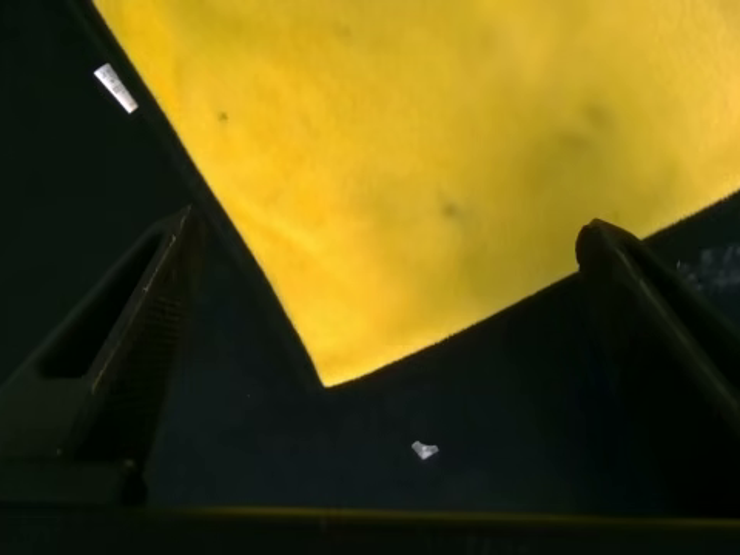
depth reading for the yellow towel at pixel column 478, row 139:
25.3 centimetres
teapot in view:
false
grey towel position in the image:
not in frame
